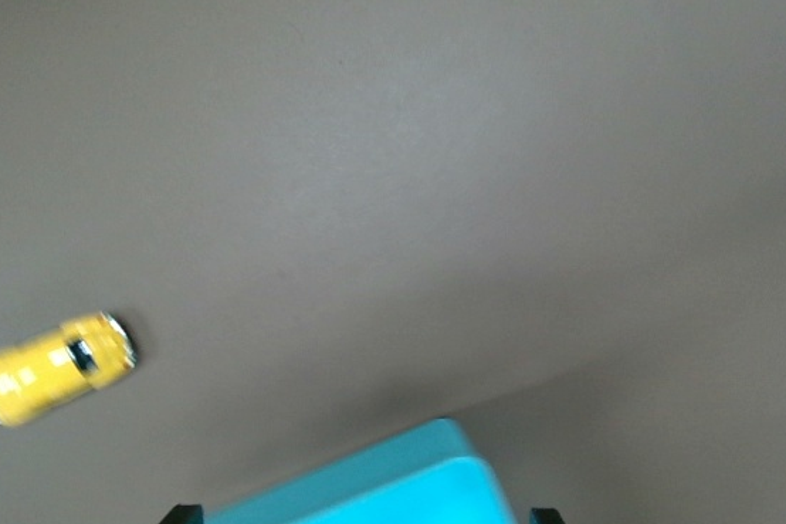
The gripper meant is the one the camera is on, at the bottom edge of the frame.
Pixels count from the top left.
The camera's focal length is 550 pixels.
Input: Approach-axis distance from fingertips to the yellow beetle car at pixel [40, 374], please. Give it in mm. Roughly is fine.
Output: About 203mm
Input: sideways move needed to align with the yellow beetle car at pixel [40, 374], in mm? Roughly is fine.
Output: Left 234mm
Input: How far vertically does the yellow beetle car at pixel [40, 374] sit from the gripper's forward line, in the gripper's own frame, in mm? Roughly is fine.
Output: Up 3mm
